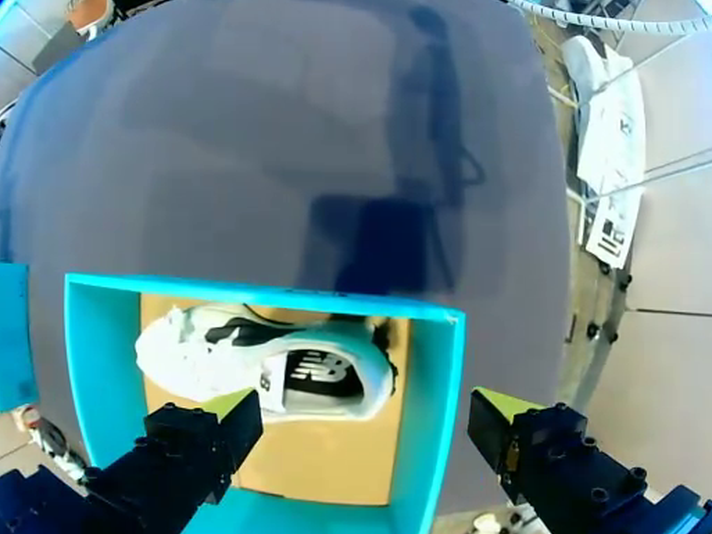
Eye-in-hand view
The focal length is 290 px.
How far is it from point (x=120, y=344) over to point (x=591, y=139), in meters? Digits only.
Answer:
1.868
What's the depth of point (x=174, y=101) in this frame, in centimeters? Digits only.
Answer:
34.3
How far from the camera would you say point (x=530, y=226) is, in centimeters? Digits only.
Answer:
34.4
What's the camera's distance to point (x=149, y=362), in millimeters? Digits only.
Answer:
251
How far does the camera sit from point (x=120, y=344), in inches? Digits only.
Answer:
10.7
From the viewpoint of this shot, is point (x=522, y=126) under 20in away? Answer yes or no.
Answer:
yes
